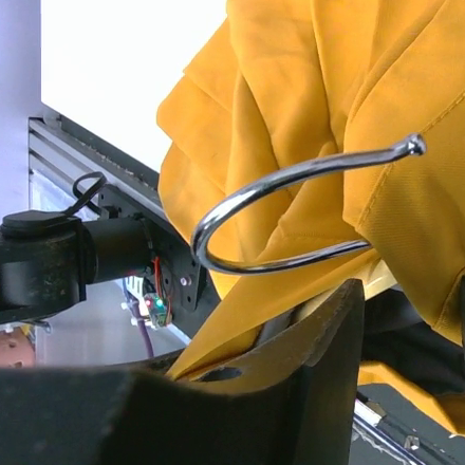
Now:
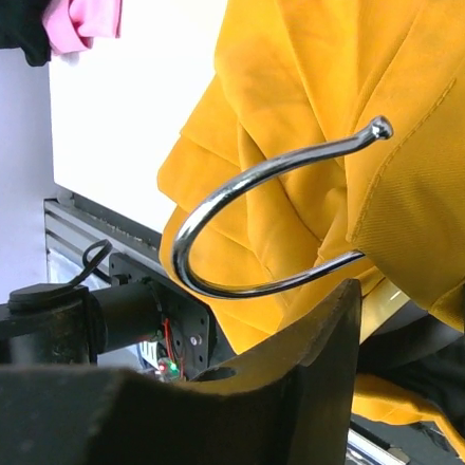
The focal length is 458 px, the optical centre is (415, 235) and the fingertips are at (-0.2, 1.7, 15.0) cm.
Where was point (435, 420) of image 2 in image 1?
[408, 385]
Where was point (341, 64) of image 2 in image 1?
[358, 33]
